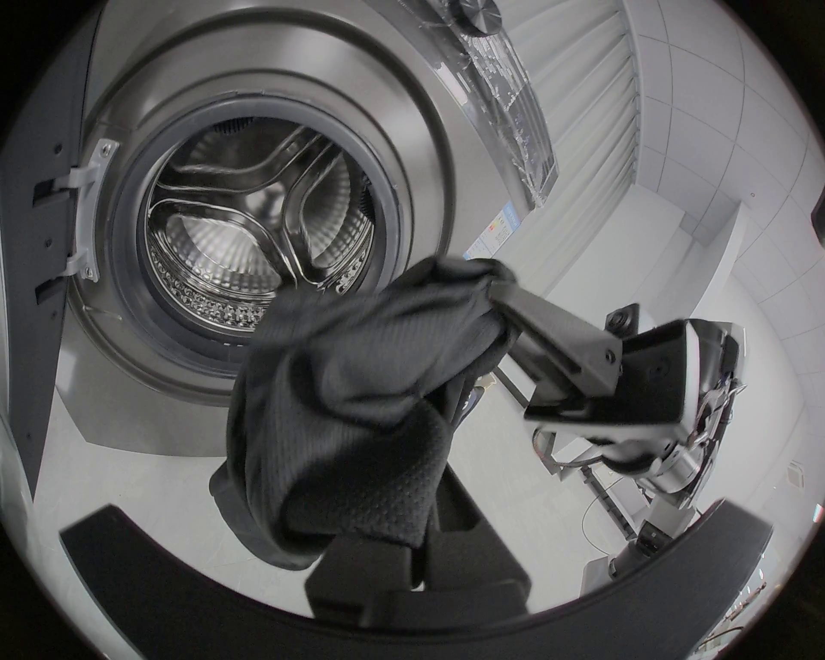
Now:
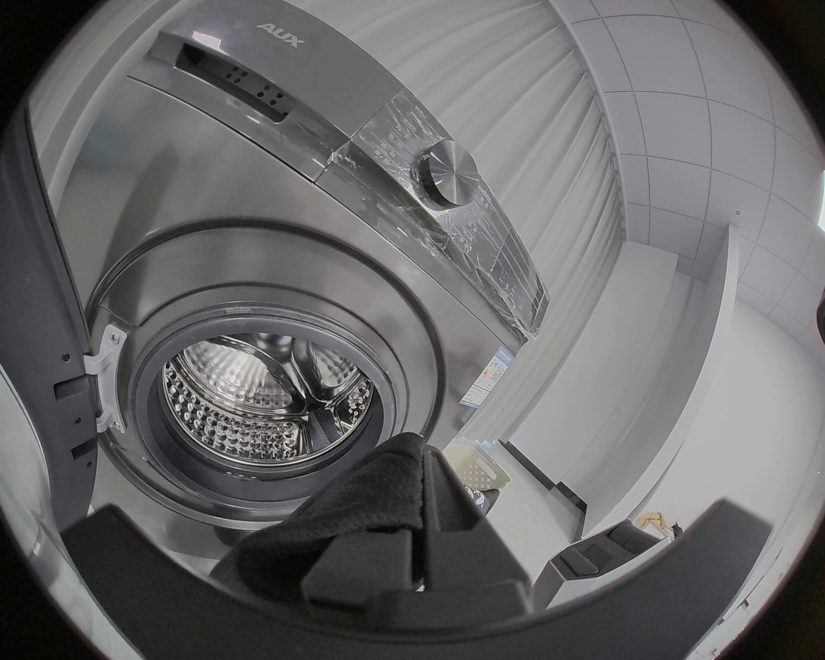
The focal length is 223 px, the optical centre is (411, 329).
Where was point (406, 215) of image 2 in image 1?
[431, 31]
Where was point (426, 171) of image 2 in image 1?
[454, 1]
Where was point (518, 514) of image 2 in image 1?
[496, 423]
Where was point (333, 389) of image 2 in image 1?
[324, 270]
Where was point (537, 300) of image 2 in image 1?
[547, 166]
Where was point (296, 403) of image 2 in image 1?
[285, 284]
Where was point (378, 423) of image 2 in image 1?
[378, 266]
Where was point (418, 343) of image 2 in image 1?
[430, 165]
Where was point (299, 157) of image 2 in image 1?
out of view
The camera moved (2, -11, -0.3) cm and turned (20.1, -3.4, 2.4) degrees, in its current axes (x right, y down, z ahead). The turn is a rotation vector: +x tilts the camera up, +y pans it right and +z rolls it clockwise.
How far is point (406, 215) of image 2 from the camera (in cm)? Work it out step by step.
Same point in image 1: (431, 31)
Lens distortion: too large to triangulate
Depth ≈ 17.4 cm
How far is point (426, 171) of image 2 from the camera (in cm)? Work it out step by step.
Same point in image 1: (454, 1)
Lens distortion: too large to triangulate
Depth ≈ 15.4 cm
